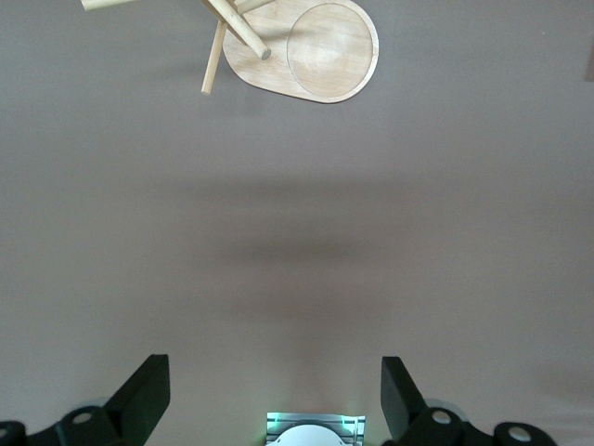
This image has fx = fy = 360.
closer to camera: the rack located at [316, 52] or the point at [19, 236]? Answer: Closer: the rack located at [316, 52]
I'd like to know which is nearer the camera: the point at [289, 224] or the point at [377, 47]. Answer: Should be the point at [377, 47].
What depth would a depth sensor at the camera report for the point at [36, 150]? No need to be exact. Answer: About 22 in.
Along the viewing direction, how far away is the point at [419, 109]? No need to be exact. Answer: 20 in, roughly.
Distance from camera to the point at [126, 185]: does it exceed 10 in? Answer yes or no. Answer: Yes
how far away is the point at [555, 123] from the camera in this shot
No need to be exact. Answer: 20 in or so.
